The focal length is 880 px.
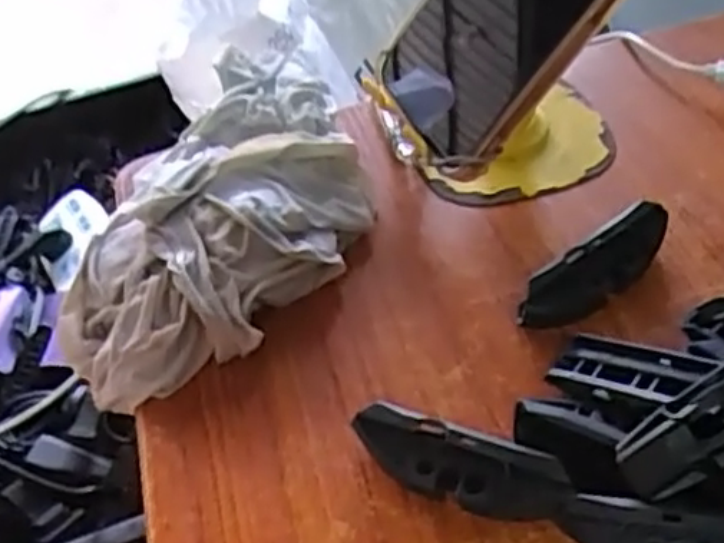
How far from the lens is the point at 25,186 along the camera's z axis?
1010 millimetres

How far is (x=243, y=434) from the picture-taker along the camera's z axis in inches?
12.22

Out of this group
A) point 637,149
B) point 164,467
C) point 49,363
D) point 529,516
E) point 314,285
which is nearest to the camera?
point 529,516

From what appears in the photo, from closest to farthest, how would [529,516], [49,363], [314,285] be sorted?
[529,516] → [314,285] → [49,363]

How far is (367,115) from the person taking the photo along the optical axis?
42.5 cm

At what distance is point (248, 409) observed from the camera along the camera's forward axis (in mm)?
319

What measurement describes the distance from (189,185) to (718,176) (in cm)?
22.4

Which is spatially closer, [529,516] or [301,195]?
[529,516]

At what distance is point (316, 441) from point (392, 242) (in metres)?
0.101

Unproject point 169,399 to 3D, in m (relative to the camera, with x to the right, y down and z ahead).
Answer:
(-0.070, 0.046, 0.329)

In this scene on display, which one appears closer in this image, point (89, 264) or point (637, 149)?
point (89, 264)

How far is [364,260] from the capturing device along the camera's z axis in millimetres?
365

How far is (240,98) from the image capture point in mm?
392

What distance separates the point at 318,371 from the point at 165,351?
5.6 centimetres

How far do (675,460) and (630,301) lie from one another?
0.320 feet

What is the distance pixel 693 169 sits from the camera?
0.379 meters

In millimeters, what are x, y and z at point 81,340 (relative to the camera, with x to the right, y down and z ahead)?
(-109, 26, 350)

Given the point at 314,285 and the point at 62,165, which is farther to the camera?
the point at 62,165

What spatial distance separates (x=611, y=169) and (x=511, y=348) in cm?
11.0

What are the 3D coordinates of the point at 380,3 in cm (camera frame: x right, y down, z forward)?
(1.6, -22.5, 72.8)

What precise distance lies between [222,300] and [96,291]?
0.057 m

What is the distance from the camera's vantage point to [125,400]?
327 millimetres

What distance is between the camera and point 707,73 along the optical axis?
409 millimetres
